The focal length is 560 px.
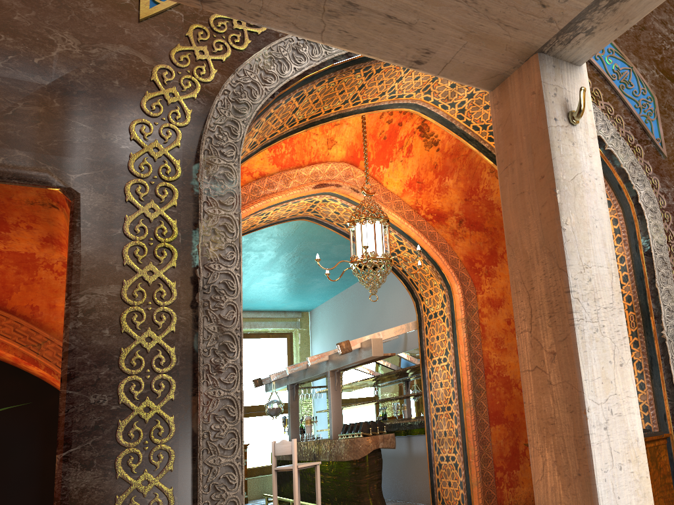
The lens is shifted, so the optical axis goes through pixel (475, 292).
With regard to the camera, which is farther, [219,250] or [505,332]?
[505,332]

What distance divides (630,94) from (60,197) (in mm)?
4930

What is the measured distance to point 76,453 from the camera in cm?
255

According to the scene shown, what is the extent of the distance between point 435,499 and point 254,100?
6366mm

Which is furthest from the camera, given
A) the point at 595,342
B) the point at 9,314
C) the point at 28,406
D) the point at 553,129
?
the point at 28,406

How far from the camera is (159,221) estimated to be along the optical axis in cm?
297

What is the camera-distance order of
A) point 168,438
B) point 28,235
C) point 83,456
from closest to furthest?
1. point 83,456
2. point 168,438
3. point 28,235

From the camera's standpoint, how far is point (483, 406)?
7.69 metres

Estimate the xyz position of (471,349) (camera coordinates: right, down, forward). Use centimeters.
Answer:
(1, 79, 780)

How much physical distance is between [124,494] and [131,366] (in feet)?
1.96

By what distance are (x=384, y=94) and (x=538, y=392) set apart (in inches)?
159

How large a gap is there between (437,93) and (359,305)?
7.40m

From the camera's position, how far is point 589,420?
4.84 feet

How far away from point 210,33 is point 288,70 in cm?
48

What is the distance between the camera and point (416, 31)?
1544 mm

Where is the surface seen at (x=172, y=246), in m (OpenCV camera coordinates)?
(-1.59, -0.25, 2.96)

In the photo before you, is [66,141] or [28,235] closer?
[66,141]

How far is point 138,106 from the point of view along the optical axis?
3.04 metres

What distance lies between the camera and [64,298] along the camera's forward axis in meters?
5.31

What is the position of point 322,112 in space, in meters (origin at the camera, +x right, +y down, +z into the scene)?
(-1.26, -1.49, 4.62)

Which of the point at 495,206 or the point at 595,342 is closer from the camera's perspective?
the point at 595,342

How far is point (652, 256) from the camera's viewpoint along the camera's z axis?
17.0 feet

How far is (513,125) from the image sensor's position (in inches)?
70.0
